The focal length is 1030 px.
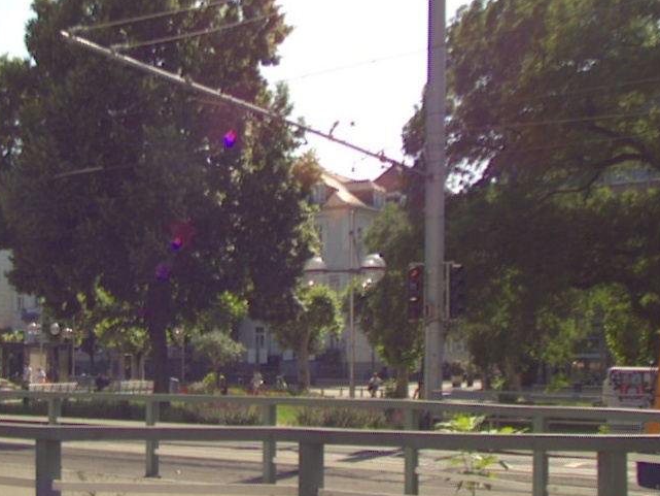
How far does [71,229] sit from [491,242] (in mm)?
13671

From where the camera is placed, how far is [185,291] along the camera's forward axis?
28.4 m

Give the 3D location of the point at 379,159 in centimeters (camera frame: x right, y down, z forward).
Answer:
(80, -154, 1944)

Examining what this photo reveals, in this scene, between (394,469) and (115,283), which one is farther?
(115,283)

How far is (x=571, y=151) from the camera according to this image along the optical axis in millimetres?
35538

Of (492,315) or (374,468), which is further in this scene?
(492,315)

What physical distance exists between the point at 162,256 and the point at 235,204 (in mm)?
4090

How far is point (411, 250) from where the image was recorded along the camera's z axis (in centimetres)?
3914

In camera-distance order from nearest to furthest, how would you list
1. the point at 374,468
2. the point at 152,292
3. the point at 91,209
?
the point at 374,468 < the point at 91,209 < the point at 152,292

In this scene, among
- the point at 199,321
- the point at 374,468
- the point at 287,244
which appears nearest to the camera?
the point at 374,468

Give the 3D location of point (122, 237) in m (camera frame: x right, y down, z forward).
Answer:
(-5.66, -0.33, 27.80)

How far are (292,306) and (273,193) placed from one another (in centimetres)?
615

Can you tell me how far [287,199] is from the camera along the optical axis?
2937cm

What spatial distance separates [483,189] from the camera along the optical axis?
137 feet

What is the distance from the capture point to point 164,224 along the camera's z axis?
1063 inches

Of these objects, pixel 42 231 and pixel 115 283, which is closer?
pixel 42 231

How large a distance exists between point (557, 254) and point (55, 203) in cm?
1643

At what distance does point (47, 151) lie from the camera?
89.7ft

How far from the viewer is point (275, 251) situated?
29.6 metres

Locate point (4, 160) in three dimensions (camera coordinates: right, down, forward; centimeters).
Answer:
(-1028, -281, 3169)

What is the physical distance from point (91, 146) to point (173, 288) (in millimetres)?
4454

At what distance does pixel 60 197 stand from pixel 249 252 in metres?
5.67

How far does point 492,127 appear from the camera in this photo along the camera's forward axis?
39.1 m
